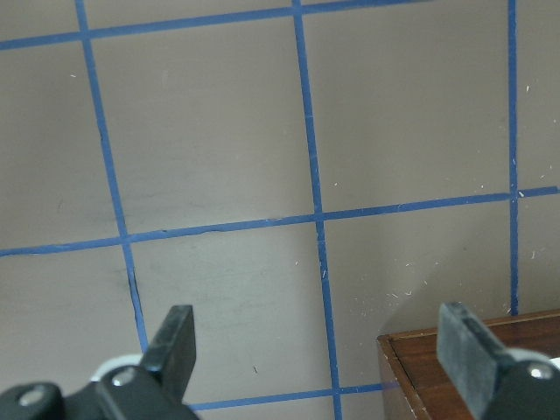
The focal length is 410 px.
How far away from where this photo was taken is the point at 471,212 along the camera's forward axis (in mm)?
500

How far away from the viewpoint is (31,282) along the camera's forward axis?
50.6 centimetres

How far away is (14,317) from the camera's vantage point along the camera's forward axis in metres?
0.513

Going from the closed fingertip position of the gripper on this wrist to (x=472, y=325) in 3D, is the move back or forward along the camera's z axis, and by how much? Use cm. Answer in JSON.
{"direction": "back", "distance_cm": 3.8}

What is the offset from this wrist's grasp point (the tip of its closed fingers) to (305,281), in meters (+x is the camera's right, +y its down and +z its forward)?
(0.012, 0.052, 0.352)

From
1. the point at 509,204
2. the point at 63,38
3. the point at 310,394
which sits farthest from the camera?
the point at 310,394

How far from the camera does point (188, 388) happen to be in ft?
1.754

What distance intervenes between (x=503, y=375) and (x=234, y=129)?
1.367ft

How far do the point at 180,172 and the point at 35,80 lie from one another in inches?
7.54

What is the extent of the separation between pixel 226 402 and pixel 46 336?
0.802ft

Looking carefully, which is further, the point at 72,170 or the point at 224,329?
the point at 224,329

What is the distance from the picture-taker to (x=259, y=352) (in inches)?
20.75

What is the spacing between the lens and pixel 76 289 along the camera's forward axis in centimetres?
50.8

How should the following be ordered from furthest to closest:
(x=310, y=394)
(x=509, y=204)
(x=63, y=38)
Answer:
(x=310, y=394), (x=509, y=204), (x=63, y=38)

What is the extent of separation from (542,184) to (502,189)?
0.050m

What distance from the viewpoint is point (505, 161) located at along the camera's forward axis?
1.608ft

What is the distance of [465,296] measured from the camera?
519 millimetres

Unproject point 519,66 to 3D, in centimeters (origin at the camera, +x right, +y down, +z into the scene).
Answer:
(26.8, -16.5, 47.1)

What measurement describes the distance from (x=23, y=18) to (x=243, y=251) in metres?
0.360

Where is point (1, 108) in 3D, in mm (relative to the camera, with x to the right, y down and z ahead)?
(-329, -115, 468)

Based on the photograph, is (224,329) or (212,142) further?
(224,329)

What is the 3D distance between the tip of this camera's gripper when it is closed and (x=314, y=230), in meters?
0.342

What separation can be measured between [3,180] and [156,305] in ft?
0.766

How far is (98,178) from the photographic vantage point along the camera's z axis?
1.589 ft

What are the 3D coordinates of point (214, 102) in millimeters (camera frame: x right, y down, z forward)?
(-83, -122, 472)

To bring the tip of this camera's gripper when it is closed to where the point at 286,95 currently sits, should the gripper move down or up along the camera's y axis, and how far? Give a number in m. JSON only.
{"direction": "up", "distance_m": 0.169}
